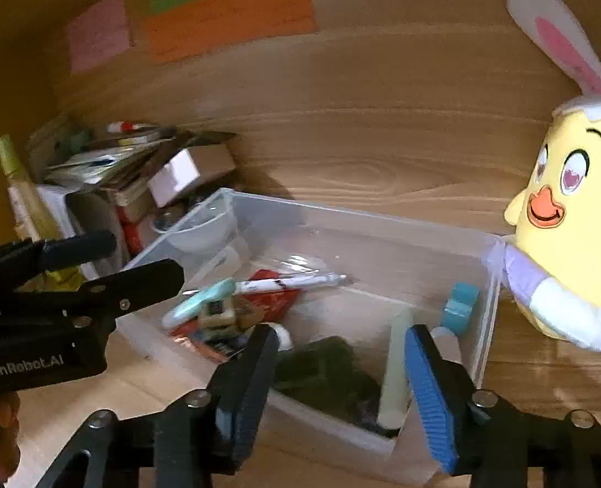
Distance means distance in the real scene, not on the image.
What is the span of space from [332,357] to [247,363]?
9.2 cm

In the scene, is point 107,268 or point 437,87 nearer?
point 437,87

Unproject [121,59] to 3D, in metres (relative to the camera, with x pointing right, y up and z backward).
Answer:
(-0.241, 0.240, -0.353)

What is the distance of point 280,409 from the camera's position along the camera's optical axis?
0.14 metres

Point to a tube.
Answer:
[395,369]

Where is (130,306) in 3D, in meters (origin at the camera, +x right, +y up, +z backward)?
(-0.073, -0.026, -0.131)

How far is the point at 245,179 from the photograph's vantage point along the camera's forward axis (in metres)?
0.40

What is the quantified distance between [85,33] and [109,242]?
37.5 cm

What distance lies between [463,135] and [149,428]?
31.1cm

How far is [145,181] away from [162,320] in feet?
0.57

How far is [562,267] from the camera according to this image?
0.16 m

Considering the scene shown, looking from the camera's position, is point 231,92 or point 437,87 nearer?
point 437,87

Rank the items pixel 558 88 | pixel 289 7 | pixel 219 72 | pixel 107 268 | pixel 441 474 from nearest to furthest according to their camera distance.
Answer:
1. pixel 441 474
2. pixel 558 88
3. pixel 289 7
4. pixel 219 72
5. pixel 107 268

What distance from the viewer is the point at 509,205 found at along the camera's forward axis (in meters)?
0.28

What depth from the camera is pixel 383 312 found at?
10.54 inches

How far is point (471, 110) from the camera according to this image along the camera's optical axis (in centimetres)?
25.7

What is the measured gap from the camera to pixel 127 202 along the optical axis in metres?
0.34

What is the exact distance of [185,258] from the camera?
0.30 metres
